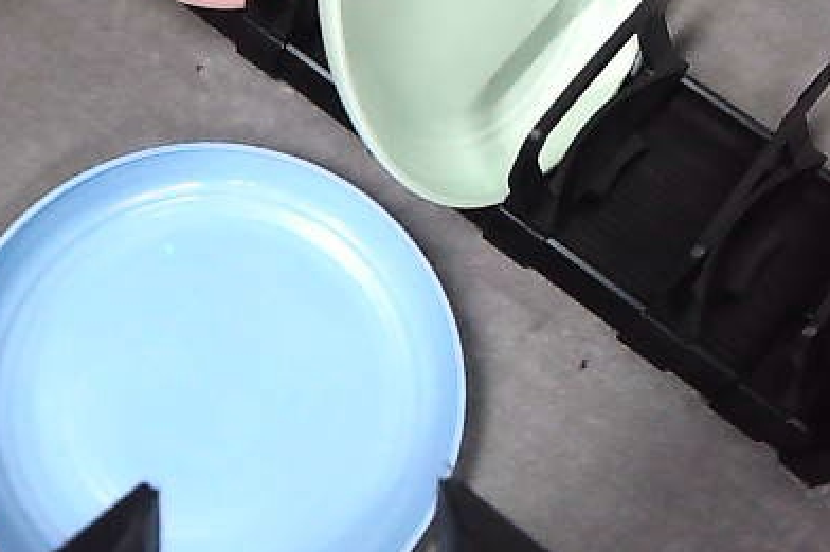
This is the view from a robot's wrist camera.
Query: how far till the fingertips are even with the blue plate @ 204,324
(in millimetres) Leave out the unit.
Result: 257
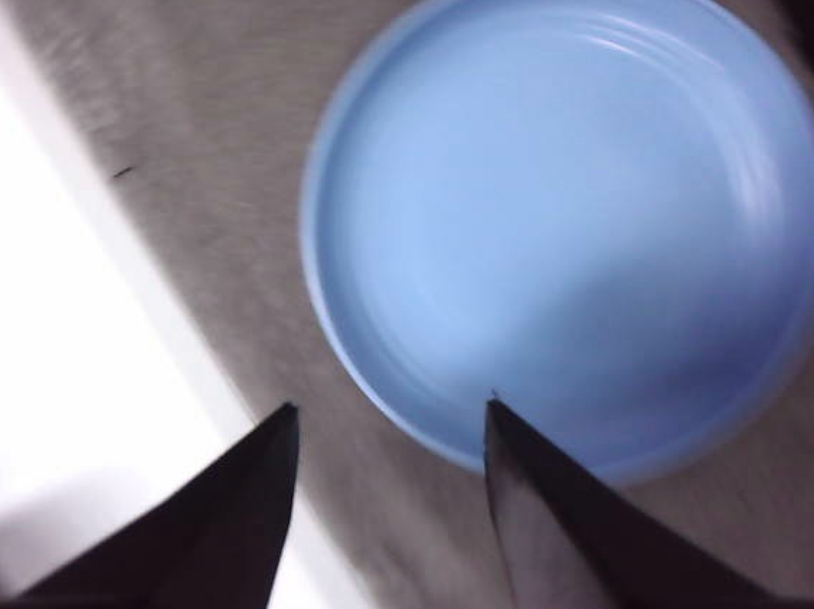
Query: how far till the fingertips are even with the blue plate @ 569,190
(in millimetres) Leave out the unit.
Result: 150
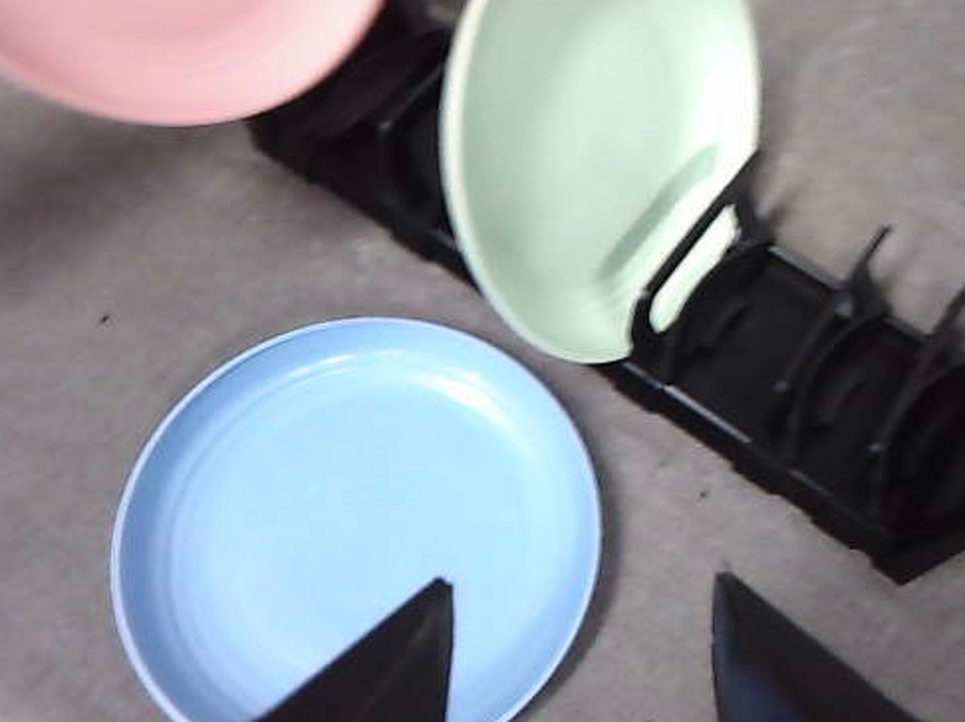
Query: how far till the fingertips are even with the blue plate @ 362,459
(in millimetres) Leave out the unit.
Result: 270
